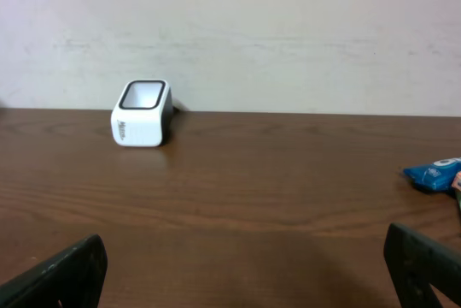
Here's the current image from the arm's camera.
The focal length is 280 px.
How far are you from the blue packet? Measure from the fingertips. I need it in millimeters. Leave out the unit. 365
Could you work out how far sideways the hand has to go to line up with the white barcode scanner (millimeters)? left 161
What is the forward (approach-axis) distance from the jaw tips to the white barcode scanner (millimeters)? Leave out the unit. 373
